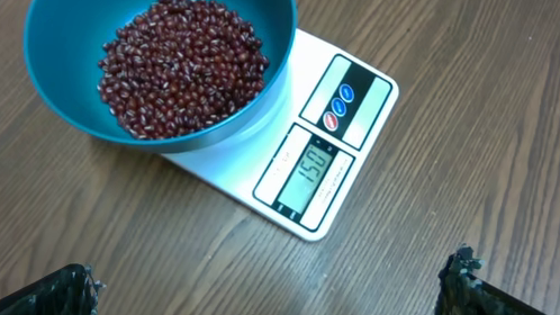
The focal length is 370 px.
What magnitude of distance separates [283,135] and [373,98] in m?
0.08

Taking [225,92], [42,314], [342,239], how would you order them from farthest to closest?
[342,239], [225,92], [42,314]

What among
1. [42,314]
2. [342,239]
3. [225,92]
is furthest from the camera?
[342,239]

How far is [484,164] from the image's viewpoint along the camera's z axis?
300 mm

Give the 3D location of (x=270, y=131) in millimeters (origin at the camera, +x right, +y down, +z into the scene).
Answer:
(-8, -20, 284)

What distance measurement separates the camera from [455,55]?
0.33 metres

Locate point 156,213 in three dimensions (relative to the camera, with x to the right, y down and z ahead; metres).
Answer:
(-0.097, 0.044, 0.286)

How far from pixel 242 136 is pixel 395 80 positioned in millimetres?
148

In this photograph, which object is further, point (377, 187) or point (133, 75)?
point (377, 187)

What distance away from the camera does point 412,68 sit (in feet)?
1.08

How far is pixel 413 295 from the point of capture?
10.55 inches

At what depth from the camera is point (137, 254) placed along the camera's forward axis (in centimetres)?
27.6

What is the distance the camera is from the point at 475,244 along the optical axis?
0.919 feet

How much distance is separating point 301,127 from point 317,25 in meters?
0.12

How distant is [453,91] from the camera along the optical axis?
32.1cm

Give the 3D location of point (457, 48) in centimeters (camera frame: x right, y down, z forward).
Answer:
(16.1, -9.9, 33.5)

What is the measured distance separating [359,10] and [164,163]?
229mm

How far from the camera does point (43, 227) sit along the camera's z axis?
28.1 cm

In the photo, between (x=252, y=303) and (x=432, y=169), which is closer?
(x=252, y=303)

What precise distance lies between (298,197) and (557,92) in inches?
9.78

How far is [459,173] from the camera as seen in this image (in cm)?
29.8

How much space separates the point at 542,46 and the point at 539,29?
0.02 m
